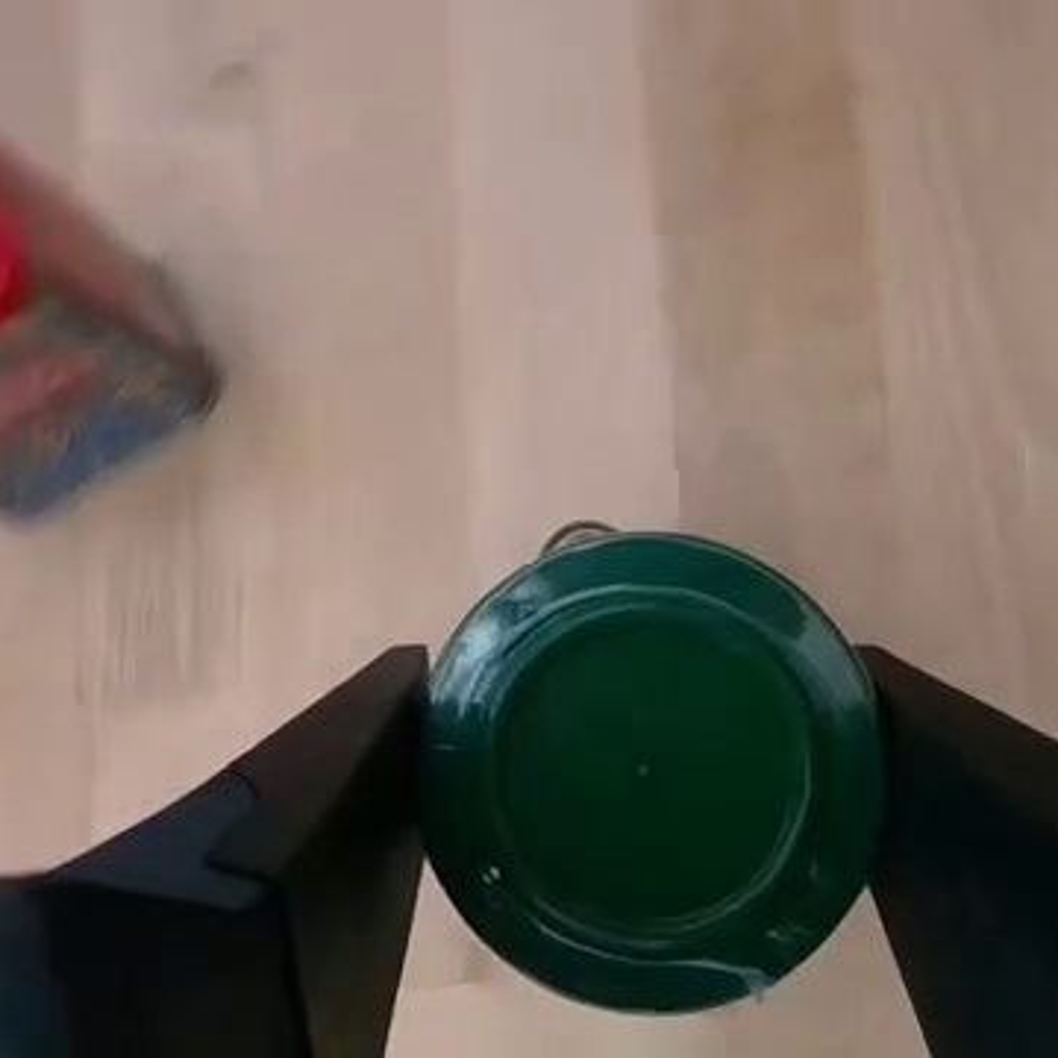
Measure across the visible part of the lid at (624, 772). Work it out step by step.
Real size ≈ 4.2 cm
Edges: (427, 772), (880, 772)
Size in pixels = 880 − 427 = 453 px
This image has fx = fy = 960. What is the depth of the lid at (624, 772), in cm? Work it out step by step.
Distance from the camera = focal length × real size ÷ size in pixels = 960 × 4.2 ÷ 453 = 8.9 cm
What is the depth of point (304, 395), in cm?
22.4
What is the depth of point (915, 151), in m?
0.217
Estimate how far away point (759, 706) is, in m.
0.086
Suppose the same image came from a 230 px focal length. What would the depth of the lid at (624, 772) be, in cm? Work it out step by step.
Distance from the camera = focal length × real size ÷ size in pixels = 230 × 4.2 ÷ 453 = 2.1 cm
